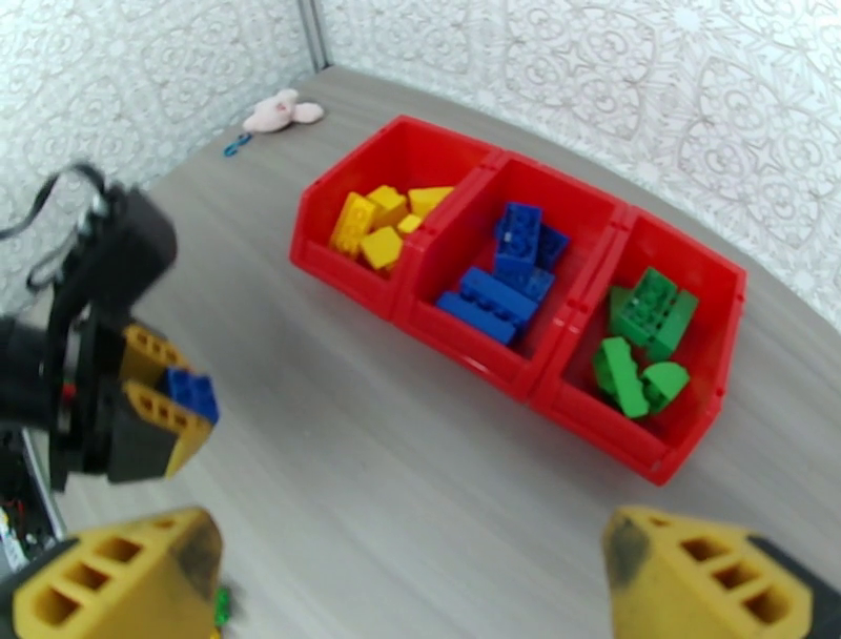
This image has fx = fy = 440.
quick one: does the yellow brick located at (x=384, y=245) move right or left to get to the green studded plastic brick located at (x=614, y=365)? right
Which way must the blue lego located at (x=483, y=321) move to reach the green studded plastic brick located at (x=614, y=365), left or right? right
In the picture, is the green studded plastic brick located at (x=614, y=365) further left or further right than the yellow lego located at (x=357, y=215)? right
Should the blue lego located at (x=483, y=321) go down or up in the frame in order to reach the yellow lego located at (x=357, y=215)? up
